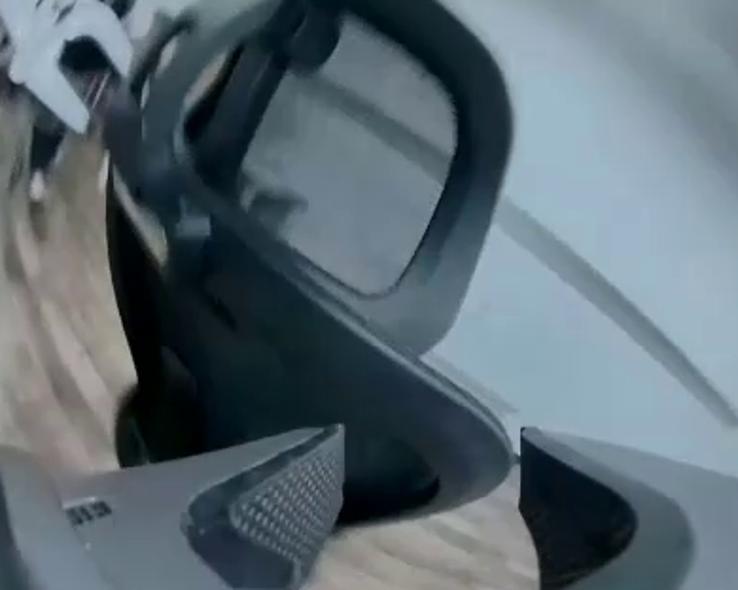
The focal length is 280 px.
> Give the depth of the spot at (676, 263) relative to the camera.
About 1.10 m from the camera.
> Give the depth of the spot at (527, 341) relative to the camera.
About 1.59 m from the camera.
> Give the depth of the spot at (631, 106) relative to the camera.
About 1.03 m from the camera.
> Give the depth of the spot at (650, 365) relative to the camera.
About 1.31 m from the camera.
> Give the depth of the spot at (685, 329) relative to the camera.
About 1.12 m from the camera.
